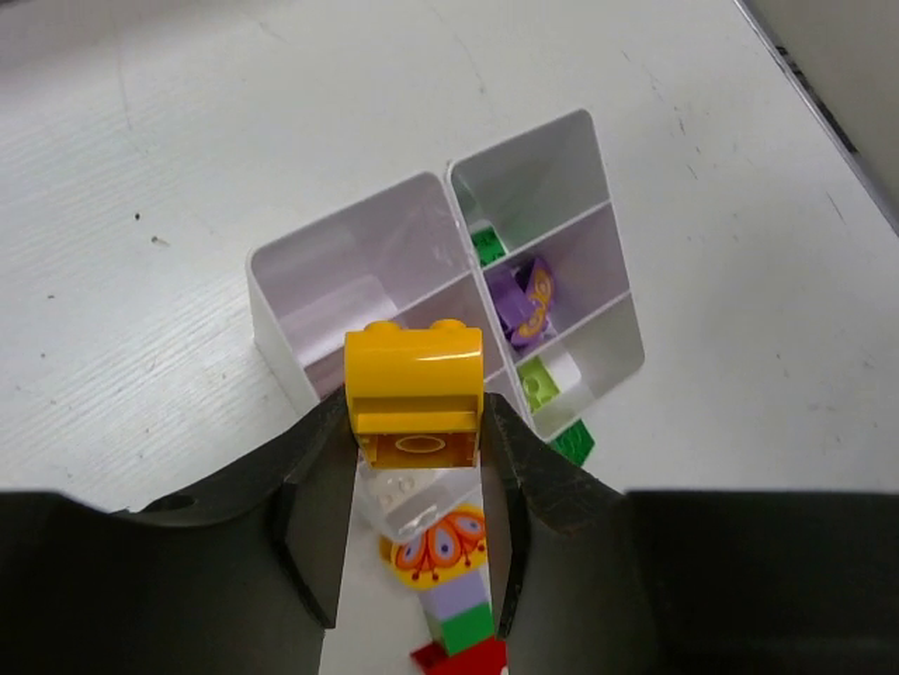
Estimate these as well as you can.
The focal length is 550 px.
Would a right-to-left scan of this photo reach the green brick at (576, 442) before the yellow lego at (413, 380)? yes
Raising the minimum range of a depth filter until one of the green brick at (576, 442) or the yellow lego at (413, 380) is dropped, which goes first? the yellow lego
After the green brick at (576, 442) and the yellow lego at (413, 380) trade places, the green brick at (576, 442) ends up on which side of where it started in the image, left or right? left
